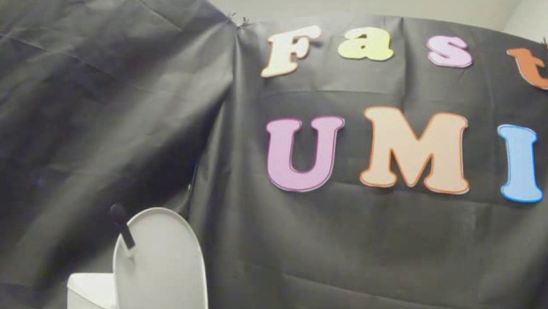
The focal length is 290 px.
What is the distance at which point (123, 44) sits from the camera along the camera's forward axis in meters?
1.09

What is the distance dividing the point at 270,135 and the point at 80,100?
81.2cm

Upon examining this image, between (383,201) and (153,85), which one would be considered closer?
(383,201)

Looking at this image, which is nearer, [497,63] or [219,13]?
[497,63]

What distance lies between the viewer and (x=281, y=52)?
135.8 cm

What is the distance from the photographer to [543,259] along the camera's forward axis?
1.713ft

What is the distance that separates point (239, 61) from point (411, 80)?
86.9 cm

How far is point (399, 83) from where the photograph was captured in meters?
1.01

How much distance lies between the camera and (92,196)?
2.882 ft

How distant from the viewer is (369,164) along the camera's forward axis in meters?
0.91

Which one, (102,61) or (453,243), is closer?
(453,243)

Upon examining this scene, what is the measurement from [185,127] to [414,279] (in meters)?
1.10

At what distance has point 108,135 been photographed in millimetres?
992

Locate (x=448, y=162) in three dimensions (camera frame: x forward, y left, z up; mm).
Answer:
(803, -560, -2)

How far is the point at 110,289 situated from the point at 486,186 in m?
1.16

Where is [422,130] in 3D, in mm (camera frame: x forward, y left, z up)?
(889, -500, 117)

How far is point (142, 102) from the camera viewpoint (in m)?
1.13

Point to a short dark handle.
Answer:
(121, 221)
